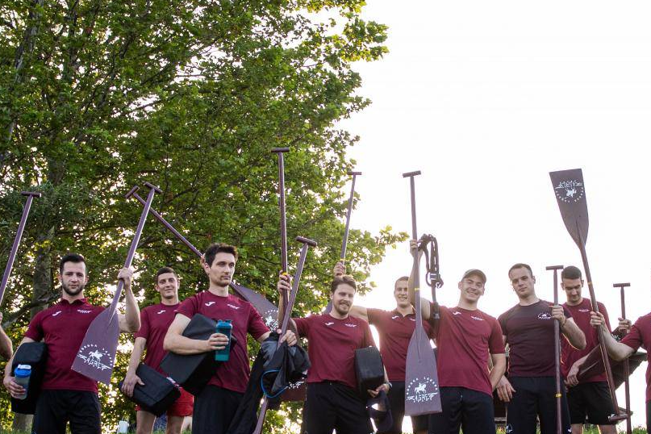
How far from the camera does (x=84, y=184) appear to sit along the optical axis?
39.9 feet

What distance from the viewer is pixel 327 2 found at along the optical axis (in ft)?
48.5

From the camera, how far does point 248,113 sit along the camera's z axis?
13466mm

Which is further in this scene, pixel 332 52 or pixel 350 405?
pixel 332 52

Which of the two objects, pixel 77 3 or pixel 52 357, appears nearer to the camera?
pixel 52 357

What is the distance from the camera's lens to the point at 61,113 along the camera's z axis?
12223 millimetres

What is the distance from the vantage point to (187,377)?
5.19 m

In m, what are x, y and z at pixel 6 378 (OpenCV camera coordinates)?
(-2.37, 1.22, 5.73)

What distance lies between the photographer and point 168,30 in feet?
43.6

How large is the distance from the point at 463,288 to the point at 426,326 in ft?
1.57

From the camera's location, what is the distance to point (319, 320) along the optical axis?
6.35 metres

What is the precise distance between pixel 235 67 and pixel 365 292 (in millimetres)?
5454

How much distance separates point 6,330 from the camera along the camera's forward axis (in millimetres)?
15458

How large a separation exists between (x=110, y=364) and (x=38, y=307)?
7933 mm

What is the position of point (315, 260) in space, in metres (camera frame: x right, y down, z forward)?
(-0.18, 0.83, 14.27)

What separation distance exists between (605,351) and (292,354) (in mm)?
2789

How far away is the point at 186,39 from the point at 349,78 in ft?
9.90

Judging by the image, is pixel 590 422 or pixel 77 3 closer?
pixel 590 422

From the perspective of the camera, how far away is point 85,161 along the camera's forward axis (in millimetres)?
12229

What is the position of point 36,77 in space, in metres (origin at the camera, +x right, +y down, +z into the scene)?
(-4.52, -2.17, 12.41)

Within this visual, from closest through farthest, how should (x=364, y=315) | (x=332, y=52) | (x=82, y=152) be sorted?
(x=364, y=315), (x=82, y=152), (x=332, y=52)

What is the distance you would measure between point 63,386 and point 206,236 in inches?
299

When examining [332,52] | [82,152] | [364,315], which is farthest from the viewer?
[332,52]
